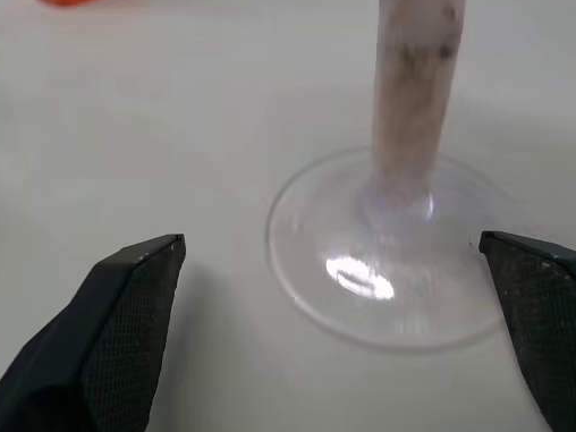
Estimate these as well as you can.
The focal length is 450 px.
**Question:** Please report the distance between the lens and the surface at x=330, y=151. [inches] Tell me briefly.
**Answer:** The surface at x=330, y=151 sits about 5.4in away.

**Question:** Which is nearer in depth, the surface at x=413, y=421 or the surface at x=211, y=295? Tell me briefly.
**Answer:** That's the surface at x=413, y=421.

**Question:** Distance from camera to the surface at x=438, y=247: does it exceed 2.3in?
**Answer:** yes

**Question:** Estimate depth: the surface at x=294, y=353. [inches] Tell me briefly.
**Answer:** Close to 3.8in.

**Question:** The surface at x=112, y=284 and the surface at x=298, y=239: which of them is farther from the lens? Tell me briefly.
**Answer:** That's the surface at x=298, y=239.

**Question:** Judging from the image, how far is the surface at x=112, y=284 from the surface at x=298, y=239, in inches? Tell me briefly.
**Answer:** 2.2in or so.

**Question:** Taking depth into account, what's the distance between the surface at x=330, y=151 and the surface at x=211, y=295, in inches? Tell me briefly.
**Answer:** 2.3in or so.

